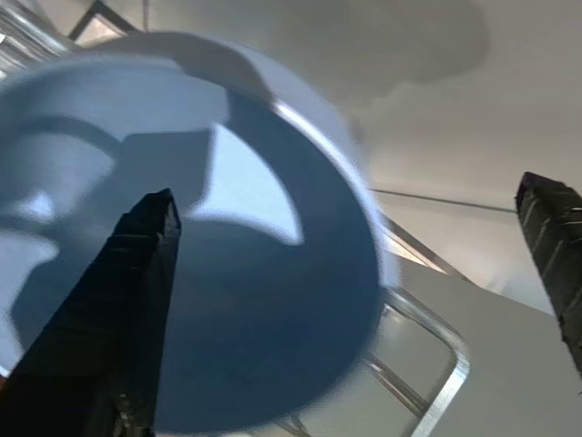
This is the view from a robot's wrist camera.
- I want to know how far the blue-grey bowl at 249,306 is from the camera.
(1) 18.5 centimeters (2) 39.6 centimeters
- (1)
- What is the depth value of the spot at 421,198?
(1) 73.7 centimeters (2) 29.0 centimeters (3) 46.3 centimeters
- (3)
- The spot at 250,269 is how far from the camera?
(1) 28.0 centimeters (2) 62.1 centimeters (3) 18.8 centimeters (4) 41.7 centimeters
- (3)
- From this vantage point, how far off is the spot at 70,213?
(1) 3.8 centimeters (2) 17.8 centimeters (3) 8.3 centimeters (4) 1.8 centimeters
- (2)
- How far into the scene is the spot at 164,159, counting from the camera?
(1) 17.9 centimeters (2) 9.9 centimeters
- (1)
